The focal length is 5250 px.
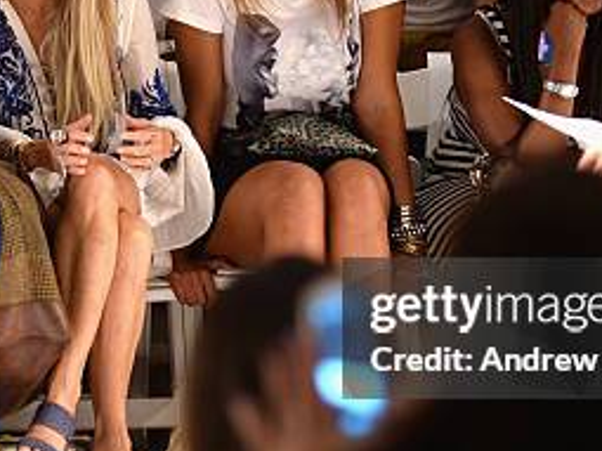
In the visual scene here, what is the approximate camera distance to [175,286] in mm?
9577

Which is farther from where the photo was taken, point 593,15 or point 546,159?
point 593,15

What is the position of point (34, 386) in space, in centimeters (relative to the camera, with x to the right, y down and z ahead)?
(-46, 27, 896)

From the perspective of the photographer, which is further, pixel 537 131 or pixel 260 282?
pixel 537 131

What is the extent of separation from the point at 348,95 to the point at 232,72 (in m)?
0.23

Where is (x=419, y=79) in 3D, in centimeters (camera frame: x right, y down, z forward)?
(24, -30, 1061)

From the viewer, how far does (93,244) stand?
29.8 ft

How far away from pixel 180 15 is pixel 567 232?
22.9 ft

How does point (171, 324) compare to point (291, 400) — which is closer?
point (291, 400)

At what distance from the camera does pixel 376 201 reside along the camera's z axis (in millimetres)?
9504

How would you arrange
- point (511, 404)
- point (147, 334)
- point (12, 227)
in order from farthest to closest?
point (147, 334)
point (12, 227)
point (511, 404)

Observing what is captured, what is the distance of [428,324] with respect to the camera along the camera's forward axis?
4050mm

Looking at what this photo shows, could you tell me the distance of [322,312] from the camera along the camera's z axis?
9.96 feet

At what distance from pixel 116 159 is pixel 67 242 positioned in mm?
320

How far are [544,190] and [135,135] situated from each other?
21.1 ft

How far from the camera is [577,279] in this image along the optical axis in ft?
10.3

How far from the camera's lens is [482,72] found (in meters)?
9.75

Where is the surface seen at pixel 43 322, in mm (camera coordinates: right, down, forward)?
(-431, 162, 8801)

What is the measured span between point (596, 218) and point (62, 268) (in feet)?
20.2

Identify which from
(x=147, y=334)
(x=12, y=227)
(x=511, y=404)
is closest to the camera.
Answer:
(x=511, y=404)

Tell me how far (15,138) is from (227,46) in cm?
66

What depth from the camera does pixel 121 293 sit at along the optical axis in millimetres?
9217

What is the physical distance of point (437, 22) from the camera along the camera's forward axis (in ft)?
38.6
